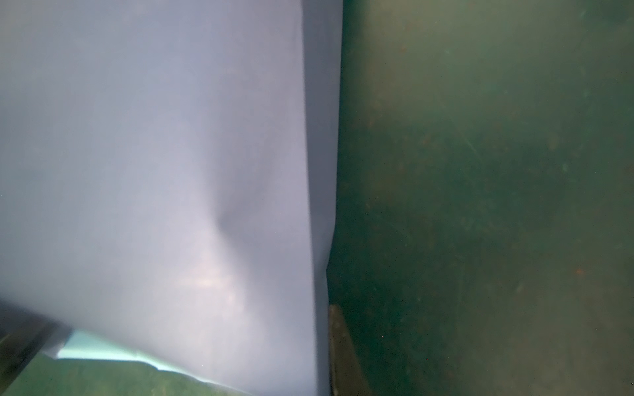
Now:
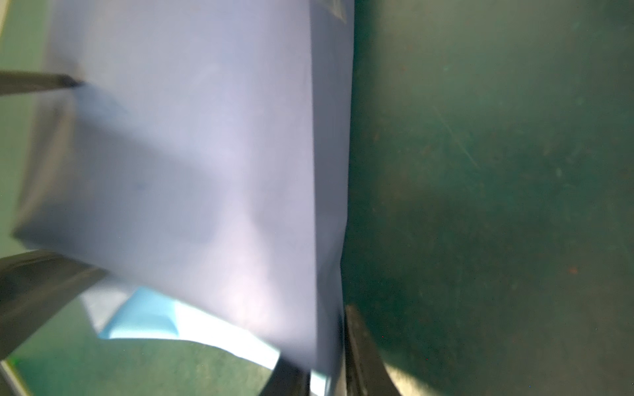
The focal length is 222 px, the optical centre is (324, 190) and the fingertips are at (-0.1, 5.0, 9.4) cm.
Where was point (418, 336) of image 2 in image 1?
[415, 346]
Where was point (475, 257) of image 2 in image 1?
[477, 258]
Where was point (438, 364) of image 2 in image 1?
[437, 378]
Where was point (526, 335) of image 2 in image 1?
[530, 342]
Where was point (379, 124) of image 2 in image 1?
[375, 109]
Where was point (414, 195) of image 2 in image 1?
[412, 189]
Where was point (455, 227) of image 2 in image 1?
[457, 225]
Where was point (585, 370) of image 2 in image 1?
[591, 377]
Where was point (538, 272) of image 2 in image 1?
[544, 273]
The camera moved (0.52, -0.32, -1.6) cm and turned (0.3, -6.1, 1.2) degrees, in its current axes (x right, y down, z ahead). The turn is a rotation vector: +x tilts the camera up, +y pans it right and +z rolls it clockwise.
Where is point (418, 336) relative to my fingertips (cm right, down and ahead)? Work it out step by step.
Match in image 1: (415, 346)
Lens distortion: small
Without the rotation = (415, 346) rotated by (-0.3, 6.1, -1.2) degrees = (448, 354)
Disparity in x = 448 - 418 = 30 px
Pixels from centre = 448 - 324 = 124 px
Depth = (focal length × move right - pixels from centre × move ahead) / disparity = (222 × 0.52 - 124 × (-1.6)) / 30 = (115.44 - (-198.4)) / 30 = 313.84 / 30 = 10.5 cm
Right of the camera ≈ 4.4 cm
Down from the camera ≈ 6.6 cm
From the fingertips = (right, down, depth) - fingertips = (4.4, 6.6, 10.5) - (-0.1, 5.0, 9.4) = (4.5, 1.6, 1.1) cm
Would the fingertips close on that exact spot? maybe
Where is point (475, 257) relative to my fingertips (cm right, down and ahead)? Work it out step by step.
Match in image 1: (477, 258)
Lens distortion: small
Without the rotation = (477, 258) rotated by (-0.3, 6.1, -1.2) degrees = (517, 261)
Disparity in x = 517 - 475 = 42 px
Pixels from centre = 517 - 324 = 193 px
Depth = (focal length × move right - pixels from centre × move ahead) / disparity = (222 × 0.52 - 193 × (-1.6)) / 42 = (115.44 - (-308.8)) / 42 = 424.24 / 42 = 10.1 cm
Right of the camera ≈ 6.9 cm
Down from the camera ≈ 2.9 cm
From the fingertips = (right, down, depth) - fingertips = (6.9, 2.9, 10.1) - (-0.1, 5.0, 9.4) = (7.0, -2.1, 0.7) cm
Would the fingertips close on that exact spot? no
